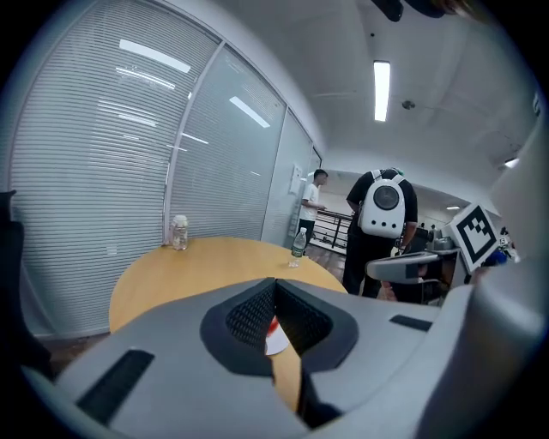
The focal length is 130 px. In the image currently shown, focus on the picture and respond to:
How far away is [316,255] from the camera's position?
9.480 feet

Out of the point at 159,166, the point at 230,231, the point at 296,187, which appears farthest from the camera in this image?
the point at 296,187

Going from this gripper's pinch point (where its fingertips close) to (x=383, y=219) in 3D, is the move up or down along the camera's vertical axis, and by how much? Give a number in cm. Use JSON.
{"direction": "up", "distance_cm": 4.6}

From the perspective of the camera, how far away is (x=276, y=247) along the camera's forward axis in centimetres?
95.9

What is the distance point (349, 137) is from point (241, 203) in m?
3.612

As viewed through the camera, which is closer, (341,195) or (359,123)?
(359,123)

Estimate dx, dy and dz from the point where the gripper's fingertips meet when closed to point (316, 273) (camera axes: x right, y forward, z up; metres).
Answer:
(0.223, 0.549, -0.256)

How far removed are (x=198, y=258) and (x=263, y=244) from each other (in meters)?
0.488

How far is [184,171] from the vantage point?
0.729 m

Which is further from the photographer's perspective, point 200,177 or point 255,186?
point 255,186

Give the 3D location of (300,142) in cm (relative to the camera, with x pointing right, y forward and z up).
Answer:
(43.8, 200.5, 128.6)

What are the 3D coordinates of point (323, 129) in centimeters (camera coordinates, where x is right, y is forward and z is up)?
(123.9, 279.5, 223.8)

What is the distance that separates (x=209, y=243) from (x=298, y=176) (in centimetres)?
192.7

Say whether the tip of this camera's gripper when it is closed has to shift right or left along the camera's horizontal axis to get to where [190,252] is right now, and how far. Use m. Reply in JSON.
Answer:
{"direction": "left", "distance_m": 0.458}

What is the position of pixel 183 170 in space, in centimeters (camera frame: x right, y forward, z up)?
(-60.2, 71.7, 31.4)

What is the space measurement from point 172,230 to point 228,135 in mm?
836

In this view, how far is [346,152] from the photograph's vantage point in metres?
3.045

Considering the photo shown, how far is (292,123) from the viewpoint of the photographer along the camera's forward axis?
1656 millimetres

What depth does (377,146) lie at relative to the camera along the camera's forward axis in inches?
102.77

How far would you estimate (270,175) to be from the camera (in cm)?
152.8

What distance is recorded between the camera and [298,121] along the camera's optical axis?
5.716ft

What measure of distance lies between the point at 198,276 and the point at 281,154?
164.4 centimetres

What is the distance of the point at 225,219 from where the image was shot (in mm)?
1119

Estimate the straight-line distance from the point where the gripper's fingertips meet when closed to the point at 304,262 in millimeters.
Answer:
732

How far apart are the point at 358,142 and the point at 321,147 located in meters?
1.169

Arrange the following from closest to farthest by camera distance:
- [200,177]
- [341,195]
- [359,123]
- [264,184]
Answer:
[200,177]
[264,184]
[359,123]
[341,195]

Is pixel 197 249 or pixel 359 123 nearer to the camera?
pixel 197 249
